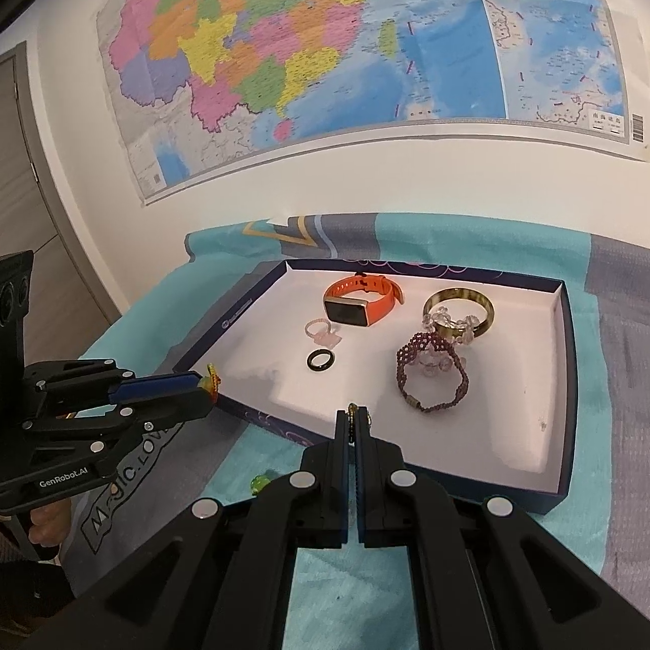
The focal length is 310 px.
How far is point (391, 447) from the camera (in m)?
0.10
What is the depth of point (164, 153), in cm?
45.8
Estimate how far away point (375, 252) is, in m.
0.38
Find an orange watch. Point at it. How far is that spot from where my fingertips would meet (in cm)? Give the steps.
Where the fingertips would meet: at (350, 428), depth ≈ 12.9 cm
Orange watch: at (342, 309), depth ≈ 27.0 cm
Ahead = object depth − fingertip depth = 27.0 − 12.9 = 14.1 cm
Right of the fingertips ≈ -0.7 cm
Down from the fingertips ≈ -6.6 cm
Total distance = √(ahead² + right² + down²) = √(14.1² + (-0.7)² + (-6.6)²) = 15.6 cm
